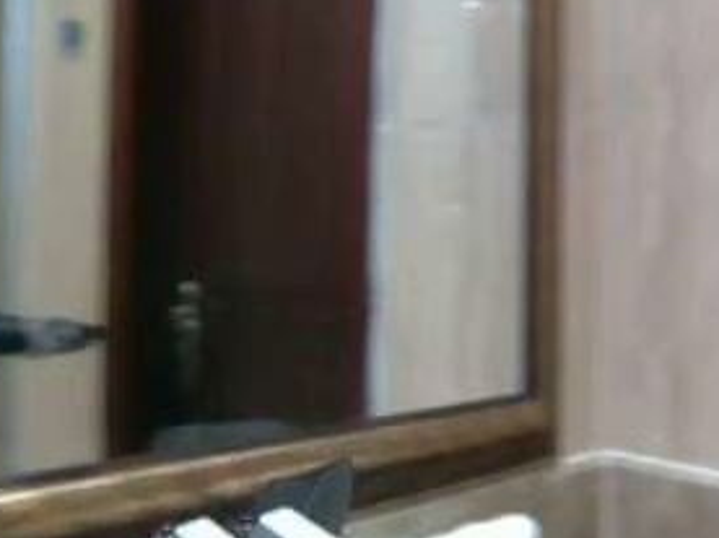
What's the z-distance of pixel (359, 139) from the camera (centimeters)? Round it.
111 centimeters
Can you tell how far pixel (395, 515) is from the camera (centimeters)? Round it.
65 centimeters
Does pixel (375, 71) sit beyond the 200 centimeters mark from the camera? Return a boolean.
false
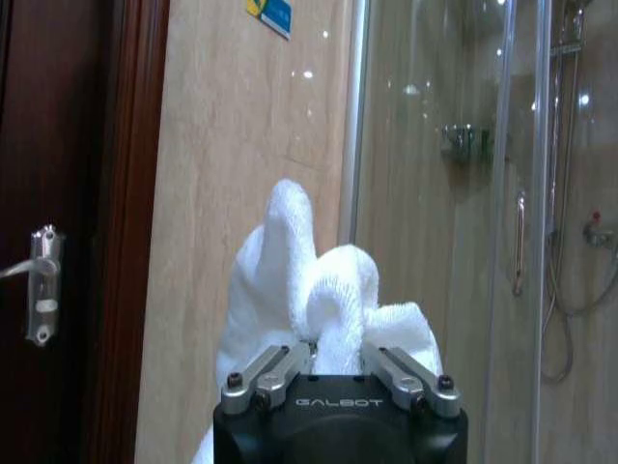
What's the z-distance of pixel (491, 47) from the camera (centimeters)? Round it.
67 centimeters
Can you tell how far pixel (425, 221) is from the camera (centimeters)? Round it.
74 centimeters
Does pixel (290, 124) sit beyond the 60 centimeters mark from the camera? Return a boolean.
true
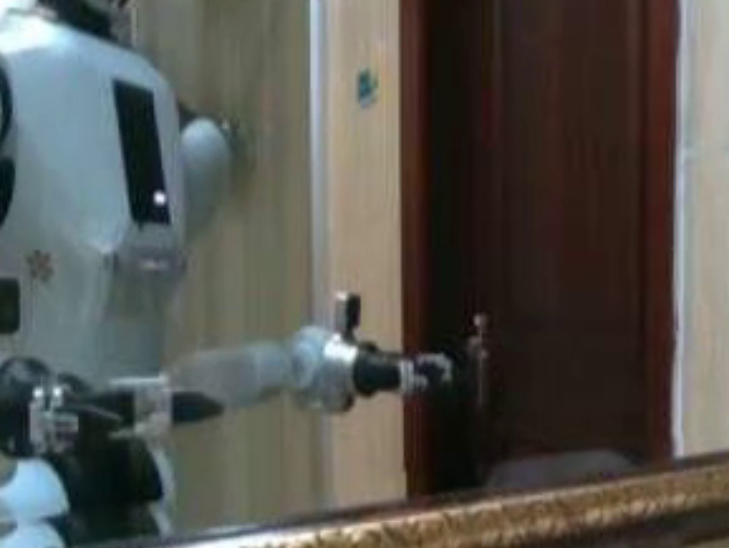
What's the z-distance of pixel (384, 546) from the camera (centimeters)? Round it.
43 centimeters
Can you tell how far pixel (213, 82) is from the camera (centimeters)? Round it.
228 centimeters
Does pixel (283, 82) sit beyond the 400 centimeters mark from the camera? Return a boolean.
false
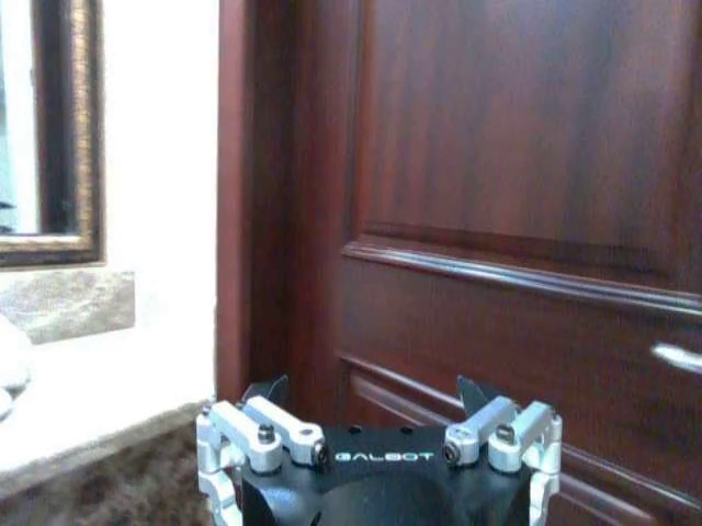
What's the z-distance of pixel (338, 125) from the camera (centimeters)? Round it.
56 centimeters
Can you tell how far pixel (297, 170) is from the camera (centimeters)? Round it.
62 centimeters
Does pixel (67, 400) sit beyond the 140 centimeters mark from the camera? Return a boolean.
false
